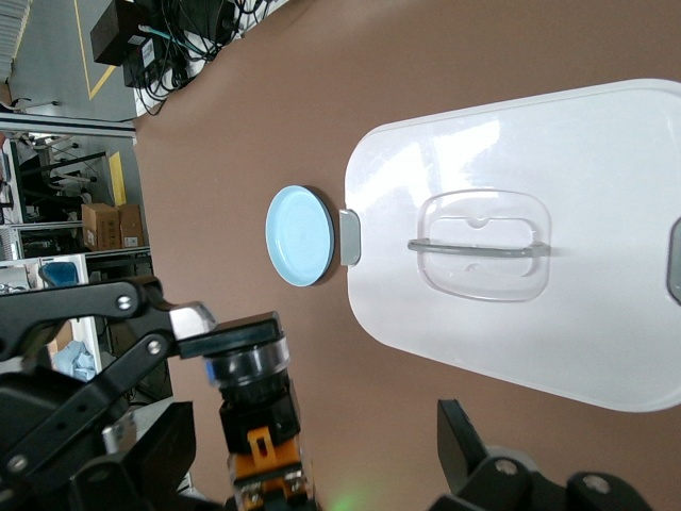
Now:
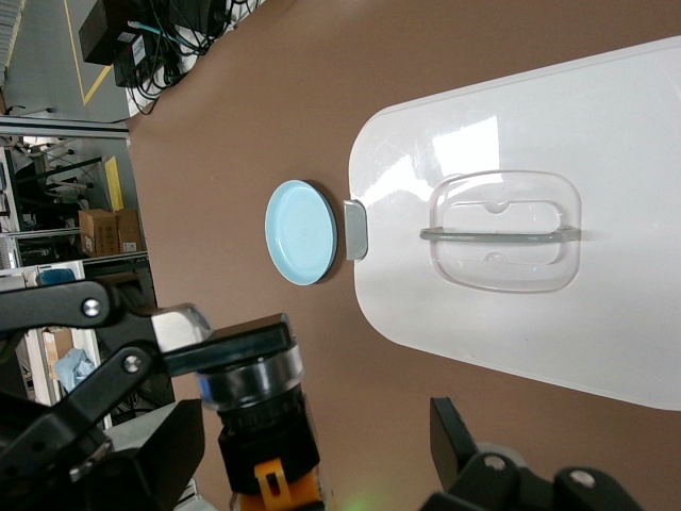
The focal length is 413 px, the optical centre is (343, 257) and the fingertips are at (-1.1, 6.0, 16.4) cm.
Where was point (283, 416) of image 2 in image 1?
[271, 394]
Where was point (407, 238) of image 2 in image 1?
[396, 248]
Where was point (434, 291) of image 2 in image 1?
[420, 297]
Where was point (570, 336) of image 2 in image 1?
[540, 343]
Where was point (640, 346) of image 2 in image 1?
[601, 353]
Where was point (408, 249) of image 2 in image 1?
[397, 257]
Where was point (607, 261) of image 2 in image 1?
[572, 275]
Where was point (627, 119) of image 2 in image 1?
[592, 149]
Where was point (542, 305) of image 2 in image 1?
[515, 312]
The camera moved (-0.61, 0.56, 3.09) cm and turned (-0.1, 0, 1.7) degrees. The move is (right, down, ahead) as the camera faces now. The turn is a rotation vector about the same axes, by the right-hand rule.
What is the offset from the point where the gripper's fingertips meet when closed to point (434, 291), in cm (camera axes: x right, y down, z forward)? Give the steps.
In image 1: (420, 297)
Lens distortion: small
Corrected for the turn = (420, 297) rotated by (0.1, 0, -1.7) degrees = (421, 294)
Shift in x = 421 - 434 = -13 px
Pixels from centre = 421 - 343 = 78 px
Depth = (focal length * move right - pixels from centre * move ahead) / shift = (413 * (-0.61) - 78 * 3.09) / (-13) = (-251.93 - 241.02) / (-13) = -492.95 / (-13) = 37.9 cm
Right of the camera = (x - centre x) * depth / focal length = (434 - 343) * 37.9 / 413 = 8.4 cm
Down from the camera = (y - centre y) * depth / focal length = (291 - 257) * 37.9 / 413 = 3.1 cm
From the fingertips = (right, down, depth) - fingertips = (8.4, 3.1, 37.9) - (-1.1, 6.0, 16.4) = (9.5, -2.9, 21.5) cm
Is that point where the fingertips would close? no
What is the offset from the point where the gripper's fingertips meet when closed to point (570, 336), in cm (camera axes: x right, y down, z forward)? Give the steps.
In image 1: (540, 343)
Lens distortion: small
Corrected for the turn = (540, 343) rotated by (0.1, 0, -1.7) degrees = (542, 336)
Shift in x = 542 - 570 = -28 px
Pixels from centre = 542 - 343 = 199 px
Depth = (focal length * move right - pixels from centre * move ahead) / shift = (413 * (-0.61) - 199 * 3.09) / (-28) = (-251.93 - 614.91) / (-28) = -866.84 / (-28) = 31.0 cm
Right of the camera ≈ 17.3 cm
Down from the camera ≈ 6.0 cm
From the fingertips = (right, down, depth) - fingertips = (17.3, 6.0, 31.0) - (-1.1, 6.0, 16.4) = (18.4, 0.0, 14.6) cm
Is that point where the fingertips would close? no
